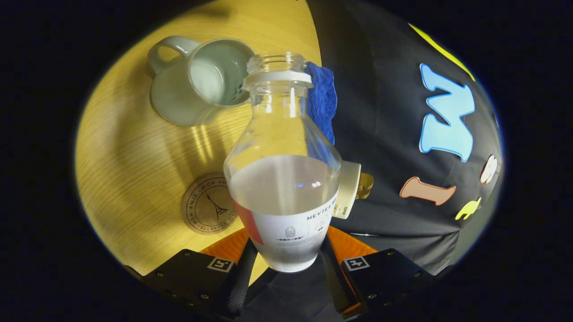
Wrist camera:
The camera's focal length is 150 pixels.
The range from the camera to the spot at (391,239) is 51.4 centimetres.
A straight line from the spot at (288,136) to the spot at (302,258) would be 10.8 centimetres long.
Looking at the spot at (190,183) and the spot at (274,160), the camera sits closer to the spot at (274,160).
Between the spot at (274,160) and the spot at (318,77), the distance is 34.8 centimetres.
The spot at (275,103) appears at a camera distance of 6.3 centimetres.
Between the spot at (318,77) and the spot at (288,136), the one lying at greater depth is the spot at (318,77).
